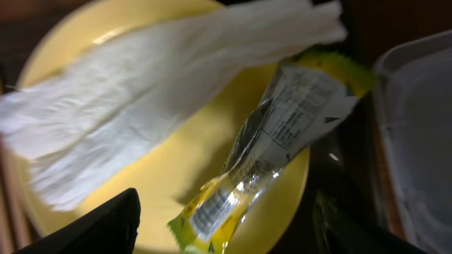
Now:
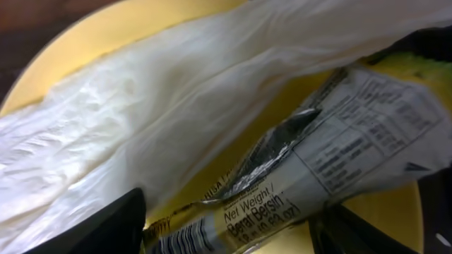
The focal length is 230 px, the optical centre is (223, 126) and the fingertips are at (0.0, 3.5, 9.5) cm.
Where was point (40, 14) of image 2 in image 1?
[36, 6]
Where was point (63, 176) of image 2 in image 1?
[80, 129]
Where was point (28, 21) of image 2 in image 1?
[26, 12]
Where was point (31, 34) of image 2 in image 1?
[30, 24]
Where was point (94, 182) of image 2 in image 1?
[104, 133]
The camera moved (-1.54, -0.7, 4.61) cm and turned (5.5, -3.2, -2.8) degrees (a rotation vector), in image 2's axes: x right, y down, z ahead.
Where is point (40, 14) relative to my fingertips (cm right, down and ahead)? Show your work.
Match in image 1: (36, 6)
Lens distortion: small
With the camera's turn undone = (36, 6) rotated by (-5.5, 3.2, 2.8) degrees = (69, 29)
Disparity in x = 69 − 40 = 29 px
Pixels from centre = 69 − 223 = -154 px
Depth = (focal length × move right − pixels from centre × move ahead) / disparity = (230 × (-1.54) − (-154) × 4.61) / 29 = (-354.2 − (-709.94)) / 29 = 355.74 / 29 = 12.3 cm
Right of the camera ≈ -9.9 cm
Down from the camera ≈ -6.1 cm
From the fingertips = (right, down, depth) − fingertips = (-9.9, -6.1, 12.3) − (0.0, 3.5, 9.5) = (-9.9, -9.6, 2.8) cm
If I closed now, would that point be between the fingertips? no
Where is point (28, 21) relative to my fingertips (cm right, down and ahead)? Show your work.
Match in image 1: (26, 12)
Lens distortion: small
With the camera's turn undone = (26, 12) rotated by (-5.5, 3.2, 2.8) degrees = (59, 34)
Disparity in x = 59 − 28 = 31 px
Pixels from centre = 59 − 223 = -164 px
Depth = (focal length × move right − pixels from centre × move ahead) / disparity = (230 × (-1.54) − (-164) × 4.61) / 31 = (-354.2 − (-756.04)) / 31 = 401.84 / 31 = 13.0 cm
Right of the camera ≈ -11.2 cm
Down from the camera ≈ -6.0 cm
From the fingertips = (right, down, depth) − fingertips = (-11.2, -6.0, 13.0) − (0.0, 3.5, 9.5) = (-11.2, -9.5, 3.5) cm
If I closed now, would that point be between the fingertips? no
